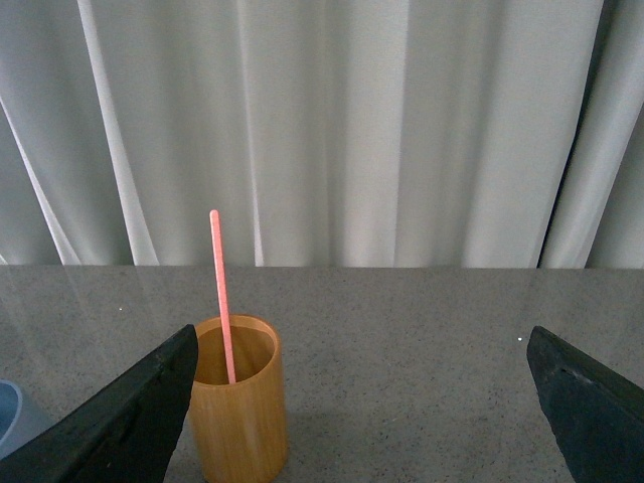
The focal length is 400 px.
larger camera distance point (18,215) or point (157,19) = point (18,215)
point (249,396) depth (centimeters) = 28.6
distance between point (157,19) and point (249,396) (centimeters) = 46.1
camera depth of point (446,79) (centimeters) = 51.3
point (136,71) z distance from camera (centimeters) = 50.2
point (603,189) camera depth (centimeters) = 56.3
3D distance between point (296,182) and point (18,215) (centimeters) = 45.5
